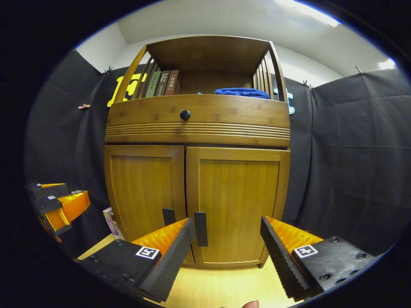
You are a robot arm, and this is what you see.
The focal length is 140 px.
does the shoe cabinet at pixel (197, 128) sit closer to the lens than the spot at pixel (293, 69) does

Yes

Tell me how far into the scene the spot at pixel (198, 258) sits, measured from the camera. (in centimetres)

32.6

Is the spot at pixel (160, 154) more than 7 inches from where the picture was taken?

Yes

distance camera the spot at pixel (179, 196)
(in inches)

12.8

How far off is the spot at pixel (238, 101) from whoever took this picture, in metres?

0.320

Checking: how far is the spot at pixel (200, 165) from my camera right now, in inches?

12.5

